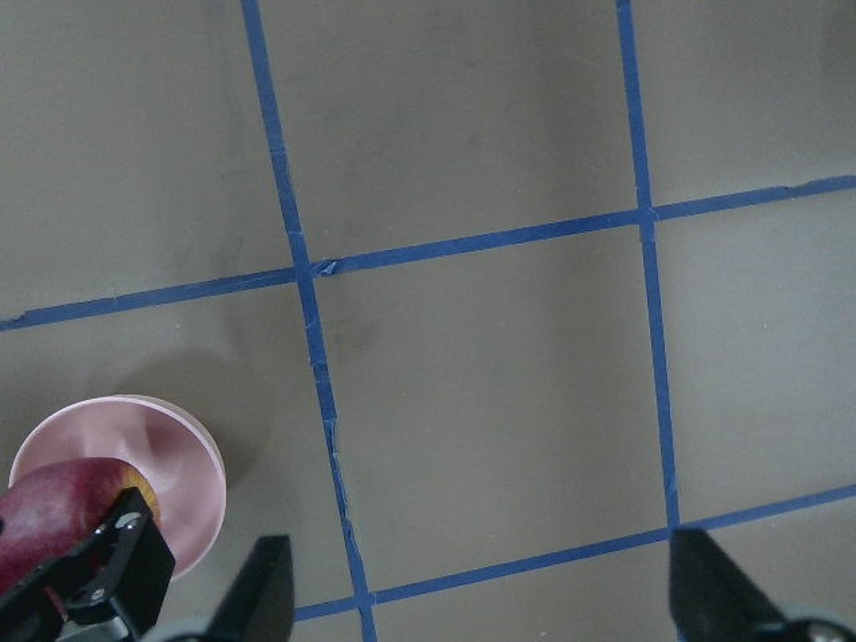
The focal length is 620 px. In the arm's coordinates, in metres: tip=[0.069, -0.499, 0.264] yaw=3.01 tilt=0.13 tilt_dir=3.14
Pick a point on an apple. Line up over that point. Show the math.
Apple: at (51, 508)
Going straight down, the gripper lands at: (402, 376)
Offset right in the picture ≈ -0.170 m
Offset up in the picture ≈ -0.033 m
Picture right, in the arm's axes = (cos(yaw), sin(yaw)) = (cos(3.01), sin(3.01)) = (-0.991, 0.131)
Picture up, in the arm's axes = (-sin(yaw), cos(yaw)) = (-0.131, -0.991)
Move = offset right * picture right + offset up * picture up = -0.170 * (-0.991, 0.131) + (-0.033) * (-0.131, -0.991) = (0.173, 0.010) m
Target = tip + move = (0.069, -0.499) + (0.173, 0.010) = (0.242, -0.489) m
Length of the move = sqrt(0.173^2 + 0.010^2) = 0.173 m
Already lined up (within 0.02 m)? 0.173 >= 0.02, so no
